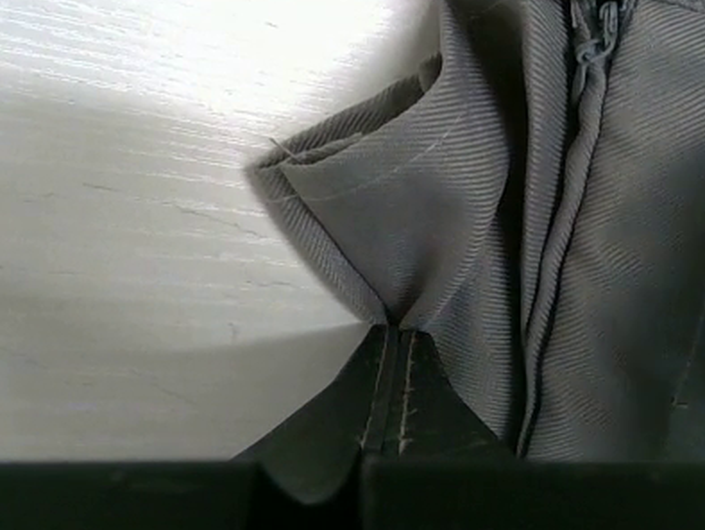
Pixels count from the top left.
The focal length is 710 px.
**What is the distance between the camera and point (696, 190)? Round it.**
about 0.13 metres

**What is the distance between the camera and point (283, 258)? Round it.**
about 0.14 metres

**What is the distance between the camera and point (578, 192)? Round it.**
about 0.13 metres

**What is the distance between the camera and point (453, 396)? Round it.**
about 0.10 metres

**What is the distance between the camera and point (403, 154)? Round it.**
about 0.13 metres

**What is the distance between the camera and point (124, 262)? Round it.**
about 0.13 metres

